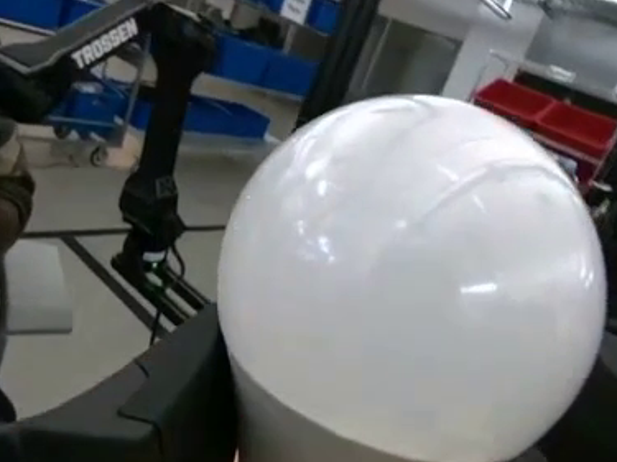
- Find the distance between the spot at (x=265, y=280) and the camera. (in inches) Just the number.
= 2.8
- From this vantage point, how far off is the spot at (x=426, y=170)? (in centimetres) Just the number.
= 6.8
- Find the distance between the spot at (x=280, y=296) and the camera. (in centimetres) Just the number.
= 6.8
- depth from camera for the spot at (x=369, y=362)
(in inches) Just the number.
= 2.5
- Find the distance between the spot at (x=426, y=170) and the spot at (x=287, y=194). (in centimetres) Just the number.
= 1.9
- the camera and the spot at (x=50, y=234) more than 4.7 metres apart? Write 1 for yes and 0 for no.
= 0
